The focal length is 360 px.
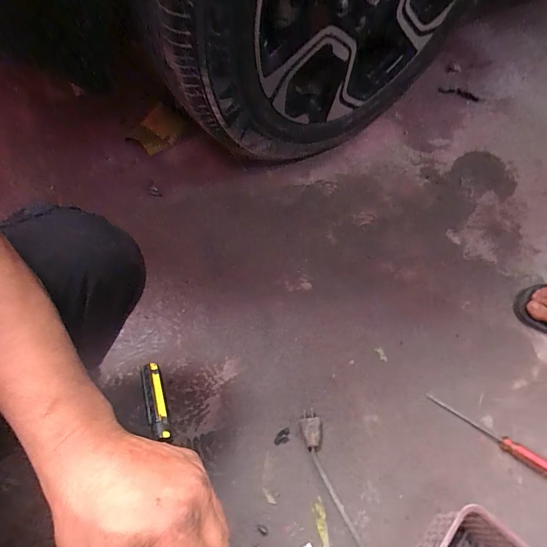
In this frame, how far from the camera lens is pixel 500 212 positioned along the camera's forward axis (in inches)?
33.66

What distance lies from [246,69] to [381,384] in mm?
571

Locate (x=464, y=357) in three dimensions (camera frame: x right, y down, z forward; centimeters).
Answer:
(36.2, 15.9, 69.3)

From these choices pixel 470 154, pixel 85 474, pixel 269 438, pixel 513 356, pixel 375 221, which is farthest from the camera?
pixel 470 154

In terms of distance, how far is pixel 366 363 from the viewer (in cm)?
68.0

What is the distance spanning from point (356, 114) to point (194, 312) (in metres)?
0.582

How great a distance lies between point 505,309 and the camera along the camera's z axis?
29.34 inches

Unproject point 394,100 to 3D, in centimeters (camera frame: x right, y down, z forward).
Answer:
(30.7, -44.0, 92.6)

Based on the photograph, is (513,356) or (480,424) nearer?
(480,424)

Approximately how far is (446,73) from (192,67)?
85.0 cm

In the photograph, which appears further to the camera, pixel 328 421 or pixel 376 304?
pixel 376 304

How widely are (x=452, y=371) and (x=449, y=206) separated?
0.392 m

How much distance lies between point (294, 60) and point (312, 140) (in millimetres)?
172

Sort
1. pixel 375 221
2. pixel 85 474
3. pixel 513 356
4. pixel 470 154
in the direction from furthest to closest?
pixel 470 154
pixel 375 221
pixel 513 356
pixel 85 474

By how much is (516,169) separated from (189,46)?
2.789 ft

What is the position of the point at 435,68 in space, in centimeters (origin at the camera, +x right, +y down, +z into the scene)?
(42.6, -54.1, 96.2)

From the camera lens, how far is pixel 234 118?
0.622 metres

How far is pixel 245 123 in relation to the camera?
0.645 meters

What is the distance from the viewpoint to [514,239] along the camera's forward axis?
82.1 centimetres

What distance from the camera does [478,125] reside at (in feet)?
3.258

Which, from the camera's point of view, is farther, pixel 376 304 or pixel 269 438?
pixel 376 304

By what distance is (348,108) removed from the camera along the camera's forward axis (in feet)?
2.663

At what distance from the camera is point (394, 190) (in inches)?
34.37
